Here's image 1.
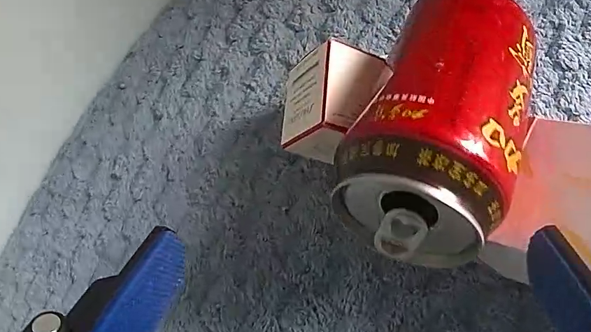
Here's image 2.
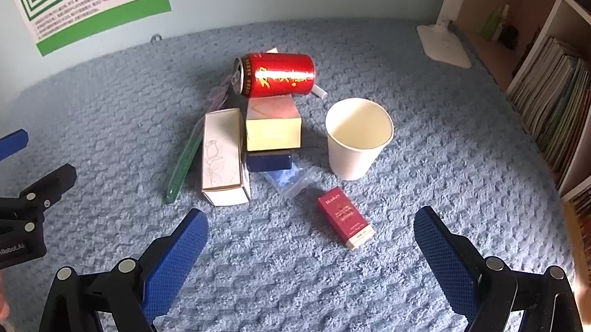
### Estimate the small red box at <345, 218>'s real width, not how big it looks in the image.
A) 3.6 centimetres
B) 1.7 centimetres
A

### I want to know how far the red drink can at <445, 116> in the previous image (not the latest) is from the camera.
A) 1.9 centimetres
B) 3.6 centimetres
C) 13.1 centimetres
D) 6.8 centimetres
C

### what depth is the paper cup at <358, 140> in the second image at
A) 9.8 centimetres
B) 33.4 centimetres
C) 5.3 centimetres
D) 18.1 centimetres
B

